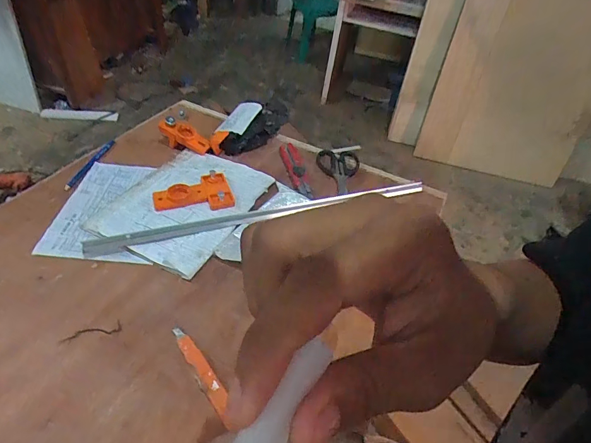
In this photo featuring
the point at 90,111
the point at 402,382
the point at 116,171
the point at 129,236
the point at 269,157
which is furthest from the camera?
the point at 90,111

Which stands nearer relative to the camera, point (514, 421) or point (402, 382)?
point (402, 382)

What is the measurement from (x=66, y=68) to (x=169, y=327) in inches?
85.54

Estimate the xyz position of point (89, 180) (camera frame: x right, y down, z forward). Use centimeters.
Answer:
(-33.3, -6.6, 62.5)

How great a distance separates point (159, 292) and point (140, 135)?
0.35m

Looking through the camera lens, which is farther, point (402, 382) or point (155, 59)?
point (155, 59)

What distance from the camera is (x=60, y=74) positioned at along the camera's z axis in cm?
205.1

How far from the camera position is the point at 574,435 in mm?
231

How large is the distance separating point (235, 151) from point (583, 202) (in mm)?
2295

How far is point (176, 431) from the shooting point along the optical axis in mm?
377

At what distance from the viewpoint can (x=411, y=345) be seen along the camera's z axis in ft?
0.47

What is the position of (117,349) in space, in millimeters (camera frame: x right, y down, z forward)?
(-198, 143, 429)

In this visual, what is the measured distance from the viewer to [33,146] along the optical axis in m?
1.92

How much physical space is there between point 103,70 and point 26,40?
433mm

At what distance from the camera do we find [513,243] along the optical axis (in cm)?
202.7

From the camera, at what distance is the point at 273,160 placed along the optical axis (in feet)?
2.35

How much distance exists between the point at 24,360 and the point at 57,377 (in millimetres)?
45

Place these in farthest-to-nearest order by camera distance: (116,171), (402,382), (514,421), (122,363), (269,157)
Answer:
(269,157) → (116,171) → (122,363) → (514,421) → (402,382)

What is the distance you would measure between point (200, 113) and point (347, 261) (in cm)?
74.6

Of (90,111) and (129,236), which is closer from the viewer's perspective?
(129,236)

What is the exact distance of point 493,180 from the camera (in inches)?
92.67

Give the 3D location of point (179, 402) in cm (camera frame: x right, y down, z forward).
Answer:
(-11.9, 18.7, 39.7)

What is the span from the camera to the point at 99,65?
7.538 feet
